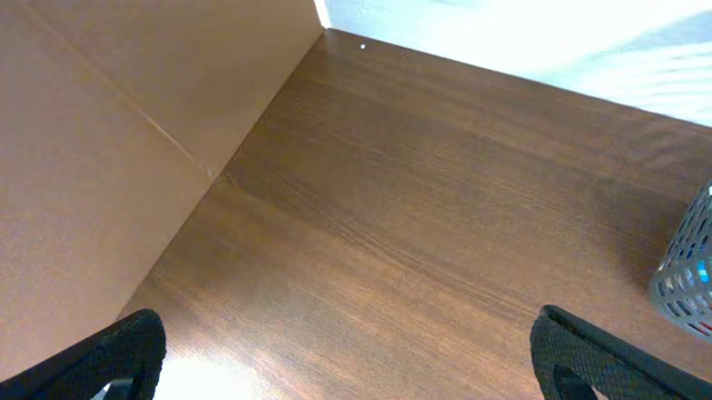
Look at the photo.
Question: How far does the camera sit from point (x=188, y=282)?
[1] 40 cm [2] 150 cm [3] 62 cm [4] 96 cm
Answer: 3

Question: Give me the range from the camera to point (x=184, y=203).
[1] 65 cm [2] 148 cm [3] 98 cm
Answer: 1

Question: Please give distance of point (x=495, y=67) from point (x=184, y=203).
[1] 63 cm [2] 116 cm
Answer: 1

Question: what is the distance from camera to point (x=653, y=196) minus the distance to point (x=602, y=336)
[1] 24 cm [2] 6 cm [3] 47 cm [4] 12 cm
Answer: 3

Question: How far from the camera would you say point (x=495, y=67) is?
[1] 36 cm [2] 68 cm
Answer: 2

